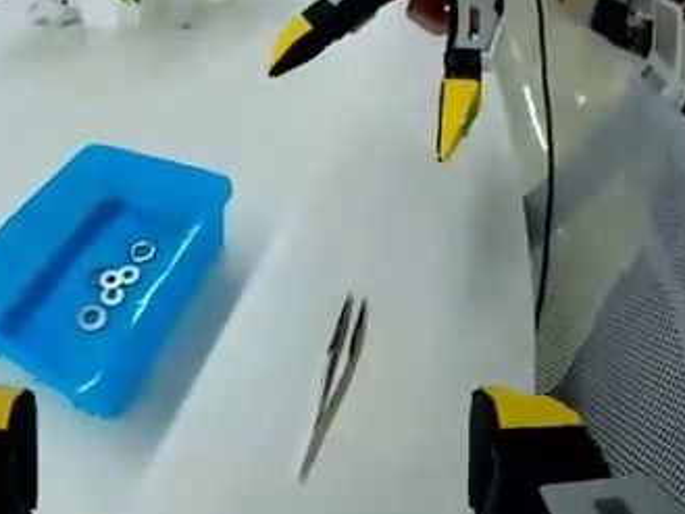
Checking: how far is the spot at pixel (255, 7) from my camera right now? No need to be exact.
0.68m.
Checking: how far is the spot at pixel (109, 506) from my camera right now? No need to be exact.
0.17m.
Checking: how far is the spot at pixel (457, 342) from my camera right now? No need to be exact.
0.28m.
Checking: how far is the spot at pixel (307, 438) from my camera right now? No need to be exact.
0.22m.
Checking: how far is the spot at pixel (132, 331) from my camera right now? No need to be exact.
0.19m.
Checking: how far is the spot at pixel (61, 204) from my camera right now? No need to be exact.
0.26m.
